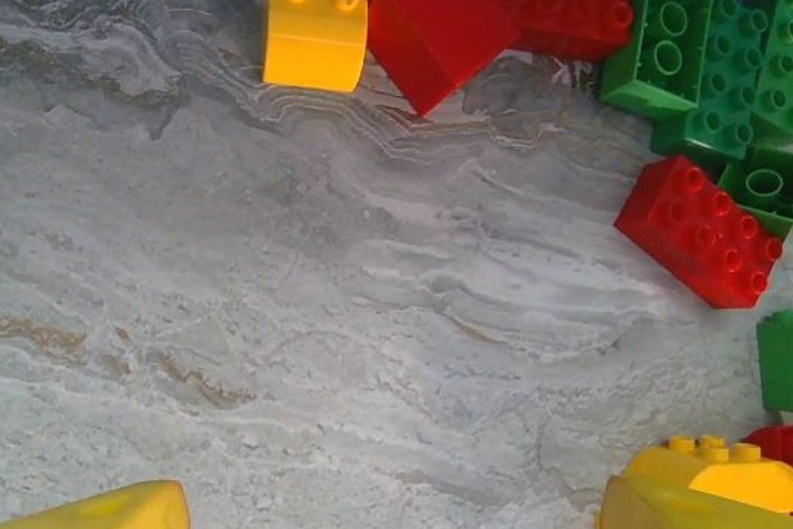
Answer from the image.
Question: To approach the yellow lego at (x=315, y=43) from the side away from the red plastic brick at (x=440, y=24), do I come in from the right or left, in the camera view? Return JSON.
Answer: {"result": "left"}

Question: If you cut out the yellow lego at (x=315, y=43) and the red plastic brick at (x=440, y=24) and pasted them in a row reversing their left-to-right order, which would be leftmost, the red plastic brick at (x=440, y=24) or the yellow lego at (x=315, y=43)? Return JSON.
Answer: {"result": "the red plastic brick"}

